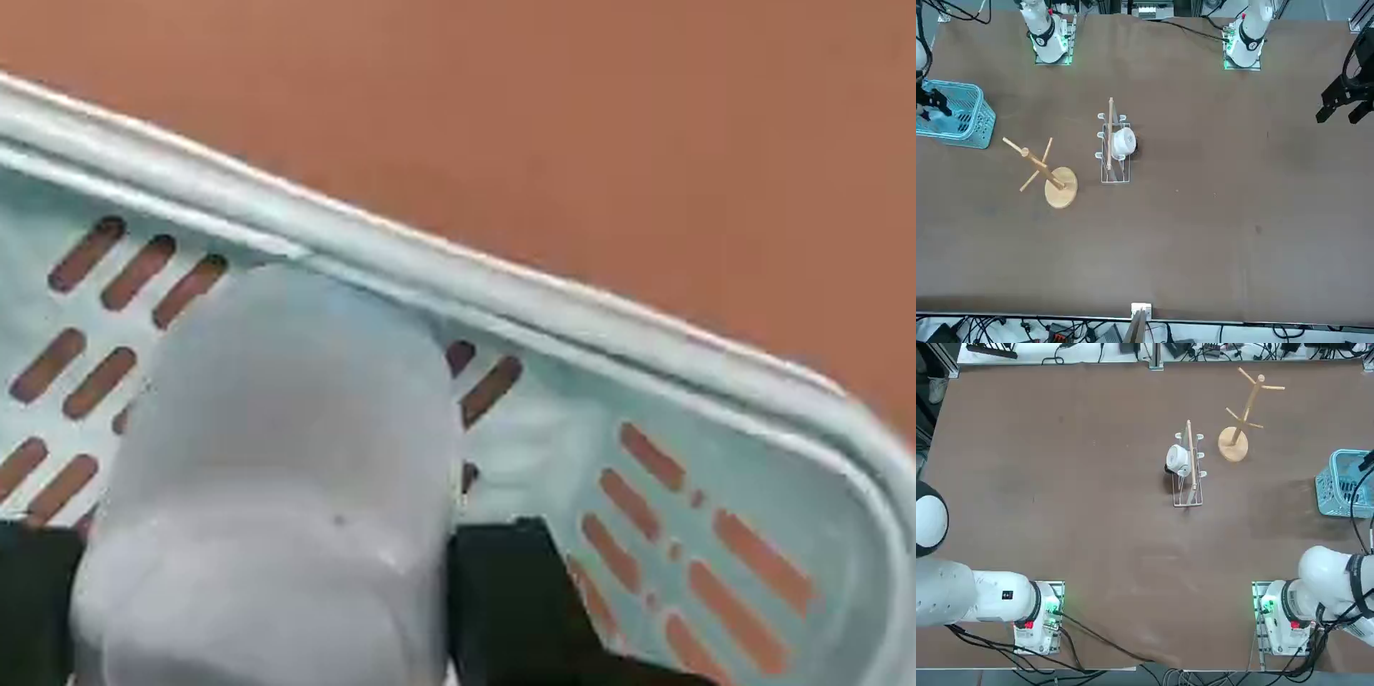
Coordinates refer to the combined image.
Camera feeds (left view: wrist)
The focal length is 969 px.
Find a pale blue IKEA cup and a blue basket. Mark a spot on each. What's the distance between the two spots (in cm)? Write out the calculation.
Pale blue IKEA cup: pixel (260, 510), depth ~ 11.7 cm
Blue basket: pixel (600, 312), depth ~ 18.5 cm
Gap across the image ~ 6.3 cm
Depth gap = 18.5 - 11.7 = 6.8 cm
Straight-line distance = sqrt(gap across the image**2 + depth gap**2) = sqrt(6.3**2 + 6.8**2) = 9.3 cm
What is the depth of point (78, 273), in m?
0.328
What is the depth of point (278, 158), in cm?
32.7
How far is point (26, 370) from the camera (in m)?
0.333
